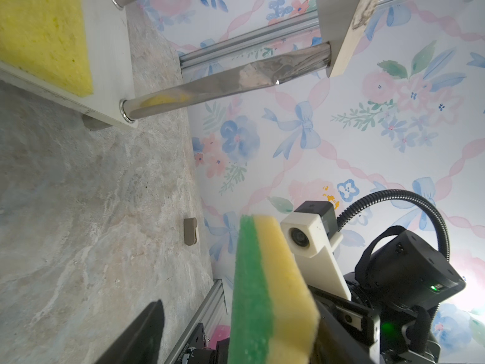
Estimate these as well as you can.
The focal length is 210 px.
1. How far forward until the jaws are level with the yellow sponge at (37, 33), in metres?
0.152
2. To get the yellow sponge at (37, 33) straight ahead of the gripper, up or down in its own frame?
up
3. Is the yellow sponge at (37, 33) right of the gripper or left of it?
left
